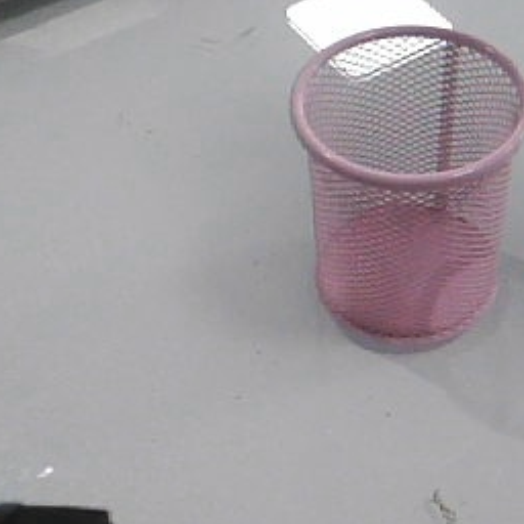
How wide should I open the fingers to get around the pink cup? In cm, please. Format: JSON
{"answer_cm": 7}
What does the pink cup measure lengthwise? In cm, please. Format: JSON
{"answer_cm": 13}
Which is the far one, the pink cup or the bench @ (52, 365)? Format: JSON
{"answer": "bench"}
